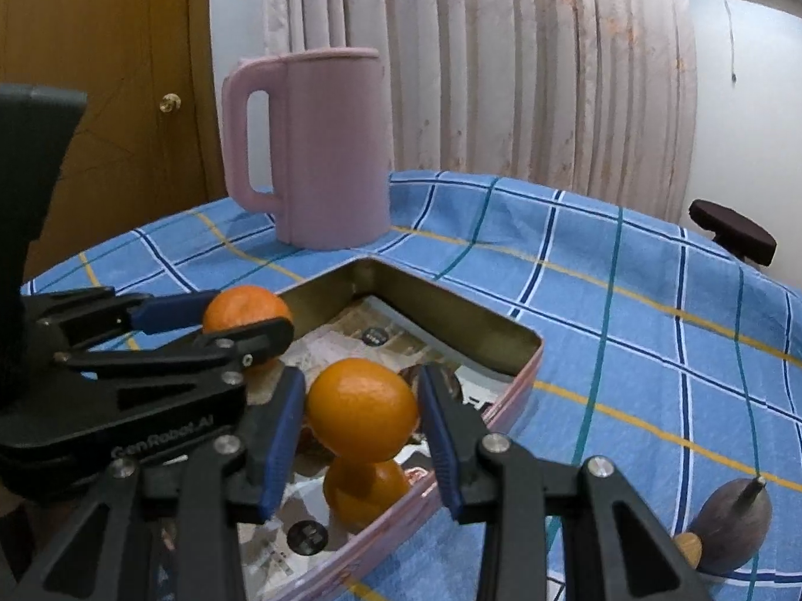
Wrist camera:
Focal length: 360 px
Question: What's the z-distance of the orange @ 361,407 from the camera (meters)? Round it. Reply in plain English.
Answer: The z-distance from the camera to the orange @ 361,407 is 0.11 meters.

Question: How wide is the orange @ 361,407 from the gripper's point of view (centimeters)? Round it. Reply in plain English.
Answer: The orange @ 361,407 measures 4 centimeters across.

